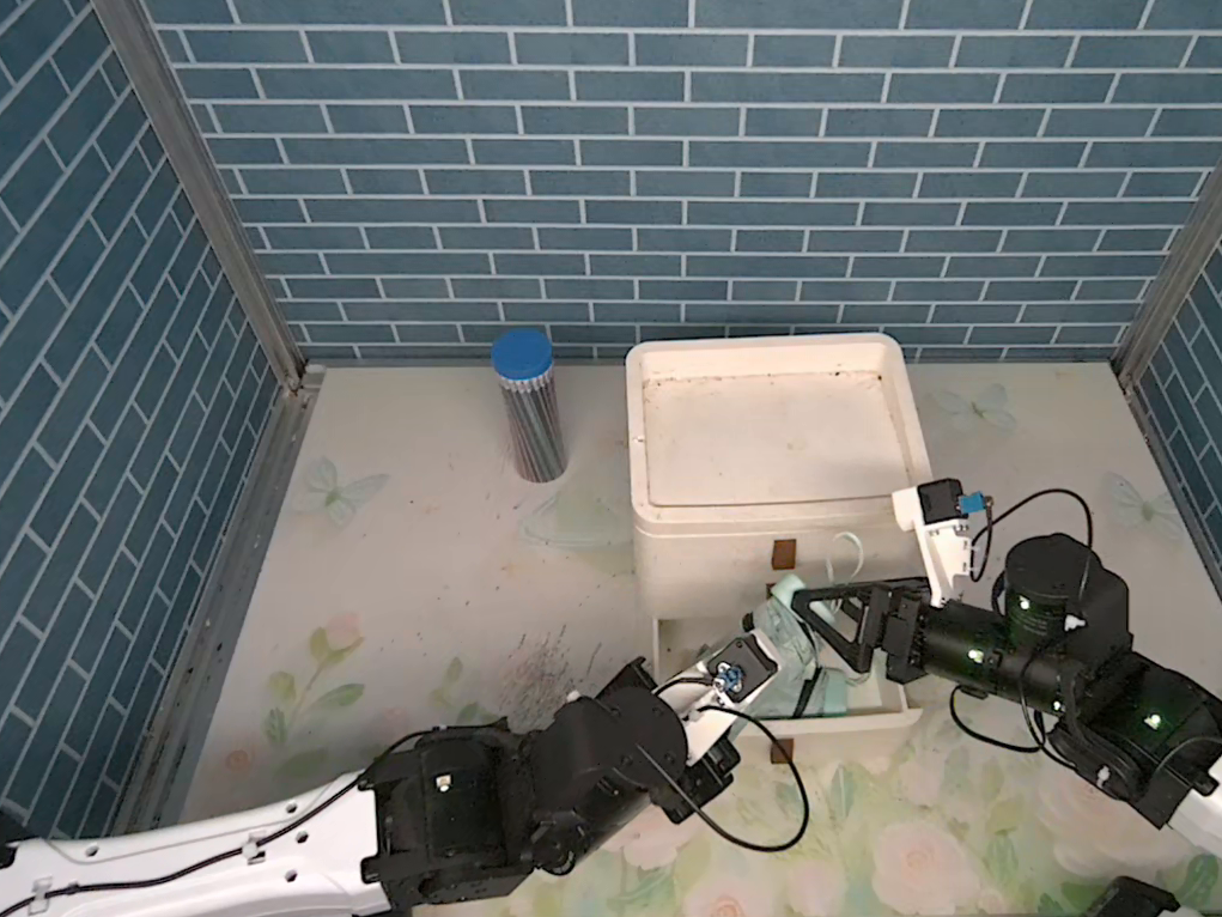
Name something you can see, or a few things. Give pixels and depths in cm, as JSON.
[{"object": "blue lid pencil tube", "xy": [522, 359], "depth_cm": 96.1}]
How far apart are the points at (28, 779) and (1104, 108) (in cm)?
125.3
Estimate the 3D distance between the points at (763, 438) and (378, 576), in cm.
49.6
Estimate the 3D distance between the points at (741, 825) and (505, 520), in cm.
44.6
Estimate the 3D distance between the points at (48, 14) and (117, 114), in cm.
11.3
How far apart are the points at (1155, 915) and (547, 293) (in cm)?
93.4
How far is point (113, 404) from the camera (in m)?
0.883
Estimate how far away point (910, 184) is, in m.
1.054
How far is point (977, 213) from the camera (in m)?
1.089
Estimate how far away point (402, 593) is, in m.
1.008
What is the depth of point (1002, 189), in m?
1.065
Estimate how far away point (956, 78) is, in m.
0.949
